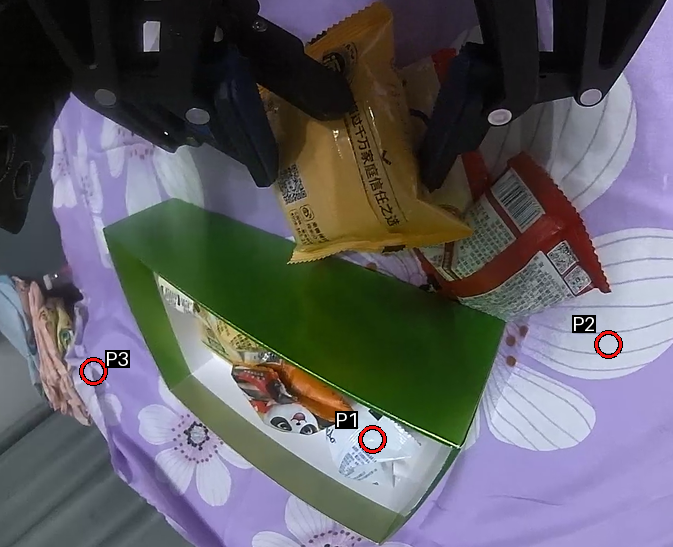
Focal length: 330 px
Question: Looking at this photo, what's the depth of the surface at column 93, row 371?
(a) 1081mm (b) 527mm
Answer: b

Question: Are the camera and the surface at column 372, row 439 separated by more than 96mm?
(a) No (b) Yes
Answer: b

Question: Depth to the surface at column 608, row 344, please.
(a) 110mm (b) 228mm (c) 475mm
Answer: a

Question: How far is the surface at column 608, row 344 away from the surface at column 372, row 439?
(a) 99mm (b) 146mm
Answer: b

